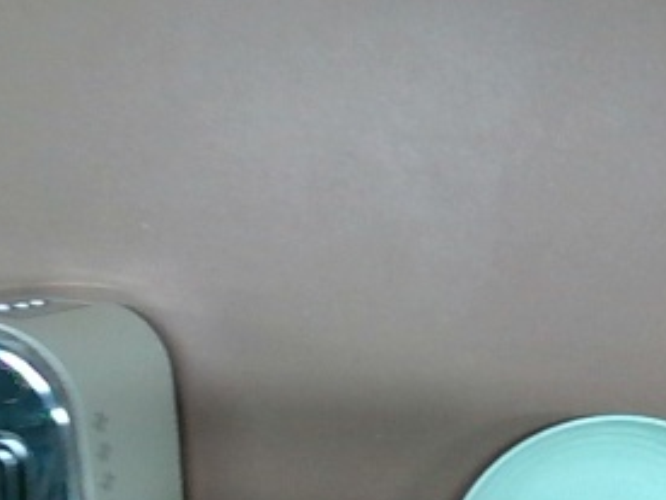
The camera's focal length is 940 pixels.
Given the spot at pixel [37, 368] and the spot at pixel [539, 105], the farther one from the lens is the spot at pixel [539, 105].
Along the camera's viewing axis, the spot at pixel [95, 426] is 393 millimeters out.
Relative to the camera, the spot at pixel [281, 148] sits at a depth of 544 millimeters.
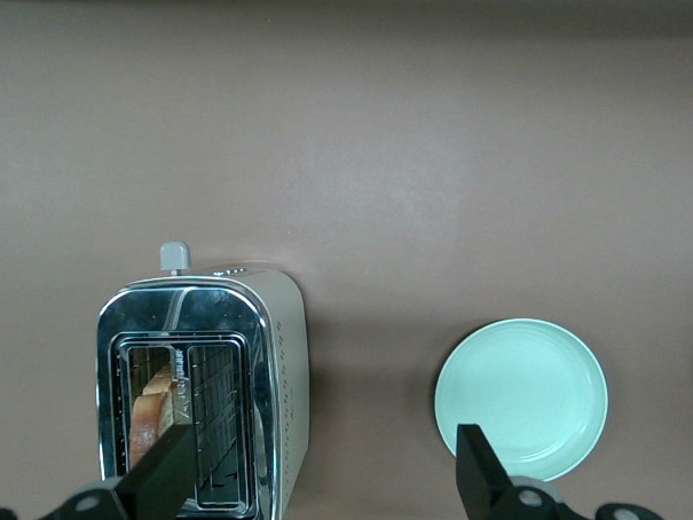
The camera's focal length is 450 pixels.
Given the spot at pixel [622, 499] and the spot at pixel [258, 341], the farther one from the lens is the spot at pixel [622, 499].
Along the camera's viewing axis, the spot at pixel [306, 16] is 530 millimeters out.
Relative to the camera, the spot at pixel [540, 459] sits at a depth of 523 millimeters.
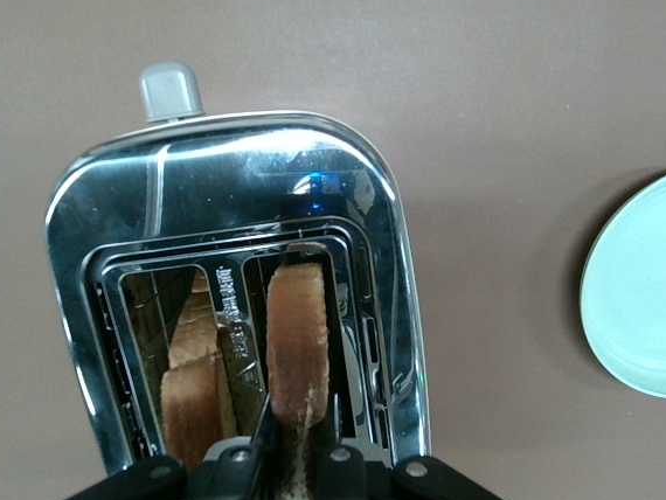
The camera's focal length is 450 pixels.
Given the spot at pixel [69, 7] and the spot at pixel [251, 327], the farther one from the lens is the spot at pixel [69, 7].
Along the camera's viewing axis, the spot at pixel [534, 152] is 352 millimeters out.
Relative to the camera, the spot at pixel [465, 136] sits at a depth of 349 millimeters.
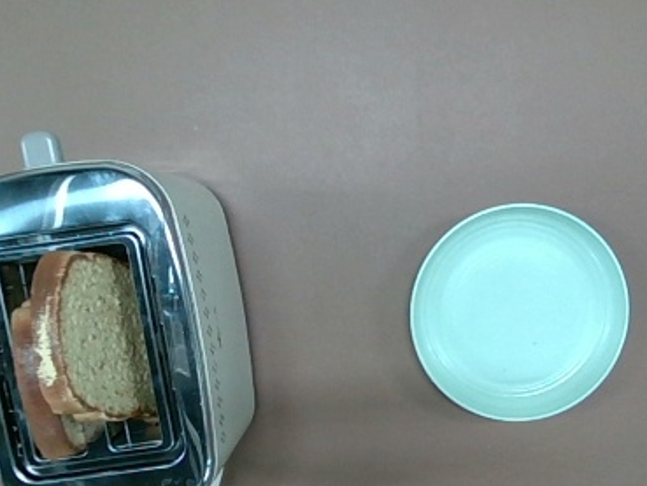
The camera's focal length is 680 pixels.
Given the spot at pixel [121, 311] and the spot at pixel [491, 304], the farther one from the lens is the spot at pixel [491, 304].
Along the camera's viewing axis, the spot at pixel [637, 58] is 606 millimeters out.
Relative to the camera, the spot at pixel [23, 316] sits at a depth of 431 millimeters.
